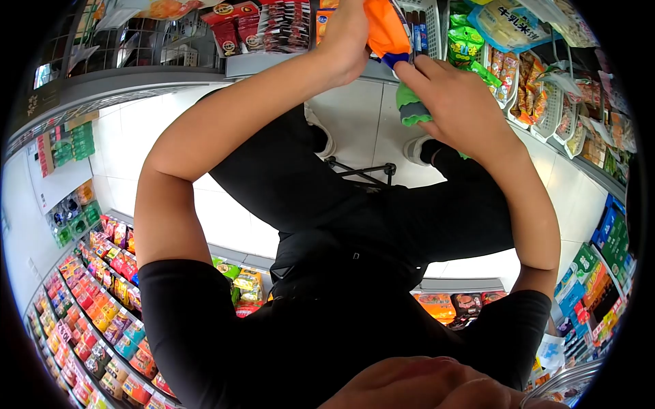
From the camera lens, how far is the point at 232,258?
999mm

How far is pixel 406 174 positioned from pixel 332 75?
59.2cm

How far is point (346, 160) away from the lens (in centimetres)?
75.0

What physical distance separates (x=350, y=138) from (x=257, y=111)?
56.2cm

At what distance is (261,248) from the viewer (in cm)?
112.6

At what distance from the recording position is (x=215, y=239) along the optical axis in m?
1.107

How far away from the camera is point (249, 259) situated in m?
1.021

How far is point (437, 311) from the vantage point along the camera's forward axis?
757mm

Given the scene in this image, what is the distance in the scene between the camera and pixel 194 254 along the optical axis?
0.175 m

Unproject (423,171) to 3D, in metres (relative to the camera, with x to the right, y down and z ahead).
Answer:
(0.363, -0.126, 0.684)

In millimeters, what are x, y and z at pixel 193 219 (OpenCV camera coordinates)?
(-148, 15, 208)

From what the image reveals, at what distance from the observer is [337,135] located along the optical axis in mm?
716

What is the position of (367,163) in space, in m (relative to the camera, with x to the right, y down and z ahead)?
(0.164, -0.158, 0.739)

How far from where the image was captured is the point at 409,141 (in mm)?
651
